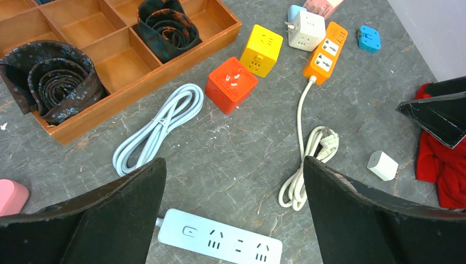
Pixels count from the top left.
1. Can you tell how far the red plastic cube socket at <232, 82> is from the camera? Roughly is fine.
15 in
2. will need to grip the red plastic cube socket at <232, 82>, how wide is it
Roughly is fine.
3 in
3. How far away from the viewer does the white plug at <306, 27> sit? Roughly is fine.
18 in
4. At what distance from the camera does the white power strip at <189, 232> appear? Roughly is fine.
12 in
